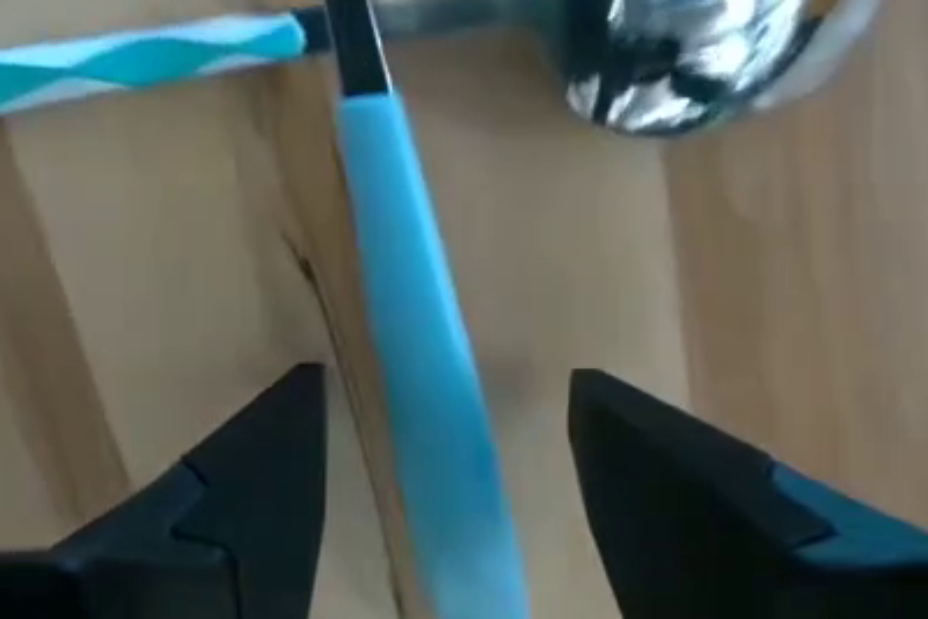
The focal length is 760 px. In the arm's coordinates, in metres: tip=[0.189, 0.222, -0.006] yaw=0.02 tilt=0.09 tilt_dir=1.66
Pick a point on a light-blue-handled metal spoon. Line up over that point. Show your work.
Light-blue-handled metal spoon: at (418, 372)
Where the gripper would land: (469, 394)
Gap right in the picture ~ -0.008 m
Gap up in the picture ~ 0.006 m
Picture right, in the arm's axes = (cos(yaw), sin(yaw)) = (cos(0.02), sin(0.02)) = (1.000, 0.020)
Picture up, in the arm's axes = (-sin(yaw), cos(yaw)) = (-0.020, 1.000)
Move = gap right * picture right + gap up * picture up = -0.008 * (1.000, 0.020) + 0.006 * (-0.020, 1.000) = (-0.008, 0.006) m
New position = tip + move = (0.189, 0.222) + (-0.008, 0.006) = (0.181, 0.228) m
Distance to move = sqrt((-0.008)**2 + 0.006**2) = 0.010 m
Lined up before the move (within 0.02 m)? 0.010 < 0.02, so yes
